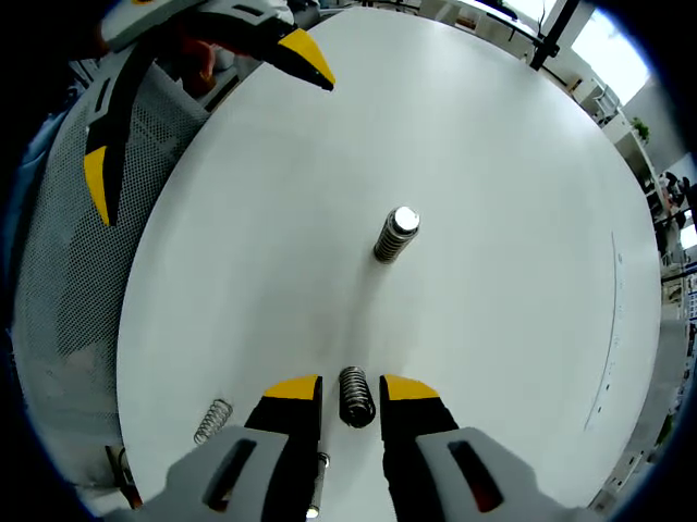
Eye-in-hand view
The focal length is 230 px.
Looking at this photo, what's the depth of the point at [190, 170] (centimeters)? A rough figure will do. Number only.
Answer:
16
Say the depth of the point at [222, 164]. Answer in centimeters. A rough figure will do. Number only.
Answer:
16
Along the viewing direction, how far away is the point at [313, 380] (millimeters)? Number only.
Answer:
98
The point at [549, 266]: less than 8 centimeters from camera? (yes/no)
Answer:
No.
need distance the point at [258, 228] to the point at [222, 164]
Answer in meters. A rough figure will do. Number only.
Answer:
0.08
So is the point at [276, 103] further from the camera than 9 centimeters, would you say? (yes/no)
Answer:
Yes.
